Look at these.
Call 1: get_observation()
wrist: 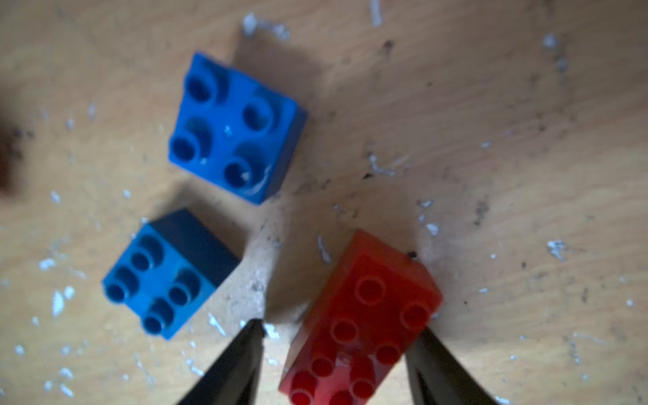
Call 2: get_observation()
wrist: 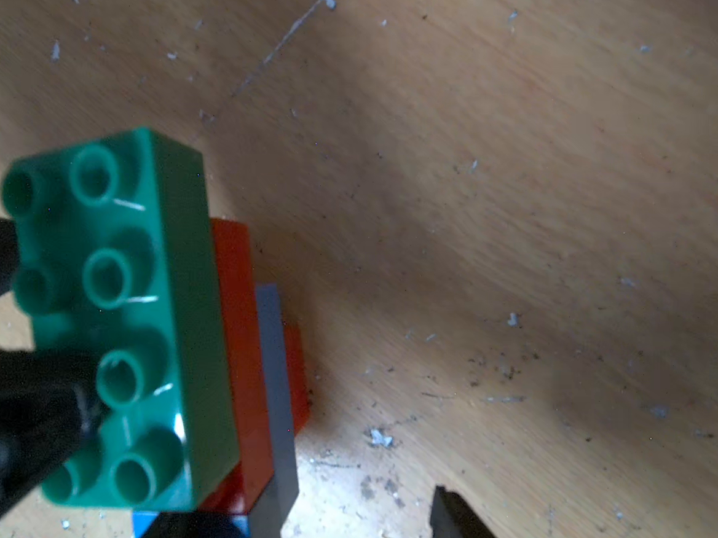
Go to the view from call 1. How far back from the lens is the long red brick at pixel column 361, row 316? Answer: 71 millimetres
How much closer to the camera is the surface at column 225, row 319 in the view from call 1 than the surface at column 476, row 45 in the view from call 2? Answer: 34 millimetres
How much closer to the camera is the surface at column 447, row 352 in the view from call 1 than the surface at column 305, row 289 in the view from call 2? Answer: 69 millimetres
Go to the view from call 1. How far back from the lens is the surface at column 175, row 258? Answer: 76 millimetres
